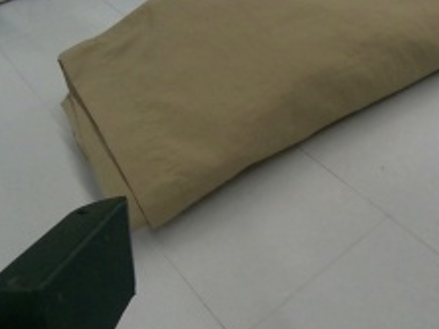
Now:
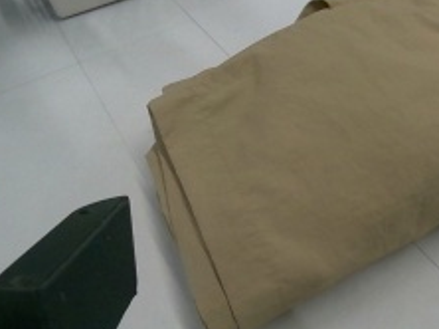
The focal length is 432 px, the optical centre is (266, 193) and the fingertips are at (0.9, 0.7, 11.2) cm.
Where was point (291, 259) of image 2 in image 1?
[185, 155]
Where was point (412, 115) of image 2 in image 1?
[279, 35]
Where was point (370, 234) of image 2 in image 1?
[251, 130]
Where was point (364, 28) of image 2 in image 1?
out of view
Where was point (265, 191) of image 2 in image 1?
[161, 106]
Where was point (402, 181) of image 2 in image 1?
[273, 85]
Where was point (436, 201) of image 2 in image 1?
[305, 101]
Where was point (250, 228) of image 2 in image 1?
[148, 136]
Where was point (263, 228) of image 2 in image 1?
[160, 135]
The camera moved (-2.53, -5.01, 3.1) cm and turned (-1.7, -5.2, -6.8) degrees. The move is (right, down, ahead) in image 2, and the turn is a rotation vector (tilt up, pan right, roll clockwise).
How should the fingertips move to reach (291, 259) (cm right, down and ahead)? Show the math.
In image 1: (185, 155)
Lens distortion: small
With the camera's turn undone = (185, 155) rotated by (1.7, 5.2, 6.8) degrees = (230, 136)
Parallax in y = 136 - 259 = -123 px
Pixels from centre = 136 - 193 = -57 px
Depth = (focal length · move down - pixels from centre · move ahead) / parallax = (432 · (-5.01) - (-57) · 3.1) / (-123) = (-2164.32 - (-176.7)) / (-123) = -1987.62 / (-123) = 16.2 cm
Right of the camera = (x - centre x) · depth / focal length = (291 - 266) · 16.2 / 432 = 0.9 cm
Down from the camera = (y - centre y) · depth / focal length = (259 - 193) · 16.2 / 432 = 2.5 cm
Offset = (right, down, depth) - fingertips = (0.9, 2.5, 16.2) - (0.9, 0.7, 11.2) = (0.0, 1.8, 5.0) cm
If I closed now, would that point be between the fingertips? no
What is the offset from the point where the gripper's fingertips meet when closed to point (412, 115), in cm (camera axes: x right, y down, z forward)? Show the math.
In image 1: (279, 35)
Lens distortion: small
With the camera's turn undone = (279, 35) rotated by (1.7, 5.2, 6.8) degrees = (339, 24)
Parallax in y = 24 - 115 = -91 px
Pixels from centre = 24 - 193 = -169 px
Depth = (focal length · move down - pixels from centre · move ahead) / parallax = (432 · (-5.01) - (-169) · 3.1) / (-91) = (-2164.32 - (-523.9)) / (-91) = -1640.42 / (-91) = 18.0 cm
Right of the camera = (x - centre x) · depth / focal length = (412 - 266) · 18.0 / 432 = 6.1 cm
Down from the camera = (y - centre y) · depth / focal length = (115 - 193) · 18.0 / 432 = -3.2 cm
Offset = (right, down, depth) - fingertips = (6.1, -3.2, 18.0) - (0.9, 0.7, 11.2) = (5.2, -3.9, 6.8) cm
If I closed now, would that point be between the fingertips? no
